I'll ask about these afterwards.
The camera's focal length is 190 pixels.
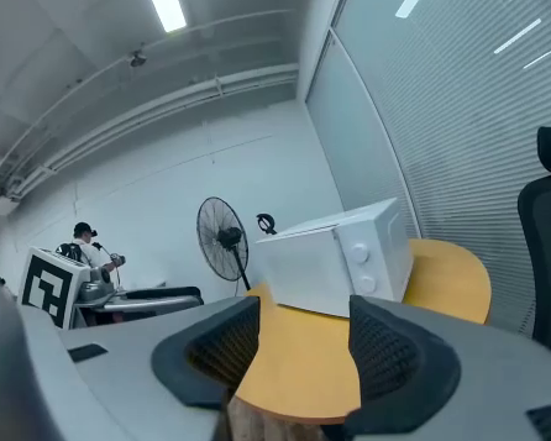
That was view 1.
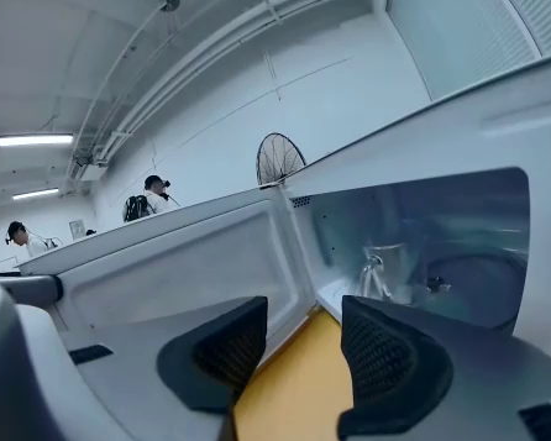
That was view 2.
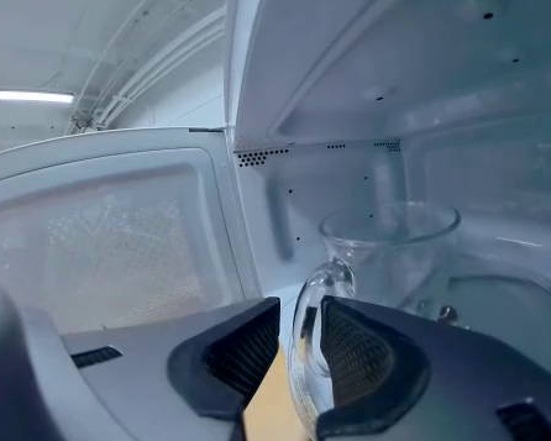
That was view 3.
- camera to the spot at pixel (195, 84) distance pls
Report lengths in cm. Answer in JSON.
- {"result_cm": 213}
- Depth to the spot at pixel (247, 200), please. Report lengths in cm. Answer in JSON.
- {"result_cm": 21}
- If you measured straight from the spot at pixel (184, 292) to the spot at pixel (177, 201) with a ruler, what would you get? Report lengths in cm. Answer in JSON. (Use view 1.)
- {"result_cm": 240}
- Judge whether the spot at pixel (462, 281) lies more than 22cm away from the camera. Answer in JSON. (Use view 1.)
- {"result": true}
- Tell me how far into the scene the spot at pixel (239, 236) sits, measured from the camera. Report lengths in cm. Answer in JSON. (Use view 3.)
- {"result_cm": 22}
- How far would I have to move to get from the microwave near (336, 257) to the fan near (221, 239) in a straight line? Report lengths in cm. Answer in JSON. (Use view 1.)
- {"result_cm": 143}
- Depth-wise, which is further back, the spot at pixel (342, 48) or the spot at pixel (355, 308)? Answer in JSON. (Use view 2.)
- {"result": "spot at pixel (342, 48)"}
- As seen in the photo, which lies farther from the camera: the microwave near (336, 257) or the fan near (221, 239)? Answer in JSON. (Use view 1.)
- {"result": "fan"}
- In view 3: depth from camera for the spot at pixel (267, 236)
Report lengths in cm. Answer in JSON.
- {"result_cm": 23}
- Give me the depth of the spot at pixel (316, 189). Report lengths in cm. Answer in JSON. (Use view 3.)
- {"result_cm": 25}
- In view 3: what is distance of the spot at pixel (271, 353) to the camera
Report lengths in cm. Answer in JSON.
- {"result_cm": 10}
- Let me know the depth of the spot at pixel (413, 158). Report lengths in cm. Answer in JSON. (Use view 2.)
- {"result_cm": 8}
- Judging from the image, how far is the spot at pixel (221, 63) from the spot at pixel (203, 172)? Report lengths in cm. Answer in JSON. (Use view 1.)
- {"result_cm": 154}
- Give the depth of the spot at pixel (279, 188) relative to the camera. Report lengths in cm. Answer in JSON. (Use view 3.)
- {"result_cm": 23}
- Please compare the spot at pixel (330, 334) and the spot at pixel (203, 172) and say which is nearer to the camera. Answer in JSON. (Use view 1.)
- {"result": "spot at pixel (330, 334)"}
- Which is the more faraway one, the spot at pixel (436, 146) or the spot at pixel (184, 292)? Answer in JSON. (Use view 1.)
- {"result": "spot at pixel (436, 146)"}
